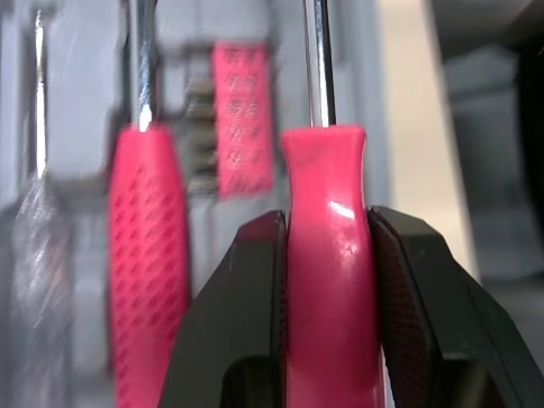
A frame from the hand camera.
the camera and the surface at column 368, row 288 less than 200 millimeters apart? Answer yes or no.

yes

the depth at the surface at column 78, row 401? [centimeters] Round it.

13 centimeters

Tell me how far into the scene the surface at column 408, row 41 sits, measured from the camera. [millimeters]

159 millimeters

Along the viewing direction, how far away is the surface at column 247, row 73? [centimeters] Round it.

14 centimeters

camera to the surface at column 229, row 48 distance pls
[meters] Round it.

0.14 meters

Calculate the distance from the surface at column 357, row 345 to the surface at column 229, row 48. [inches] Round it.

4 inches

